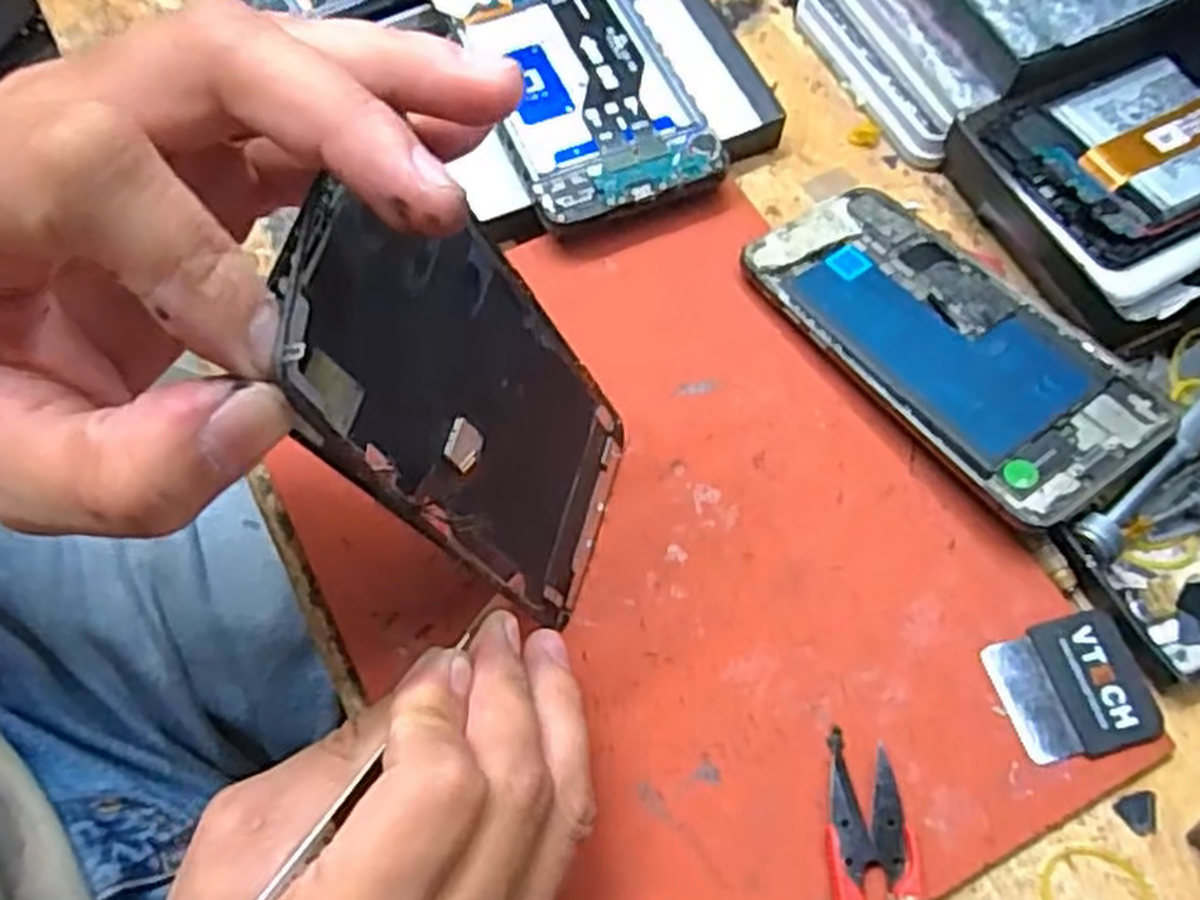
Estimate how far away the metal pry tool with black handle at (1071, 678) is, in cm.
27.8
